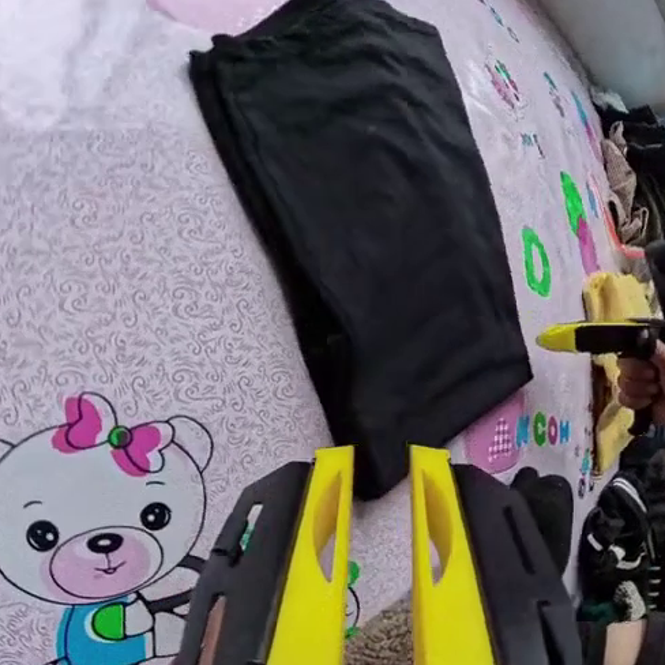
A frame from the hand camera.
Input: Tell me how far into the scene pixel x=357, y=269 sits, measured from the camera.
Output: Maybe 214 mm.
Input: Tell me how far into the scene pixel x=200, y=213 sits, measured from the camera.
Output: Maybe 175 mm.
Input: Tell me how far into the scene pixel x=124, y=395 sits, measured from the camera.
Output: Maybe 139 mm.
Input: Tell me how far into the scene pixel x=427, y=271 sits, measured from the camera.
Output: Maybe 249 mm.
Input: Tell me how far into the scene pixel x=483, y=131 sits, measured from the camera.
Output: Maybe 377 mm.
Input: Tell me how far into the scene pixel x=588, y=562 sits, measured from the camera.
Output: Maybe 461 mm.
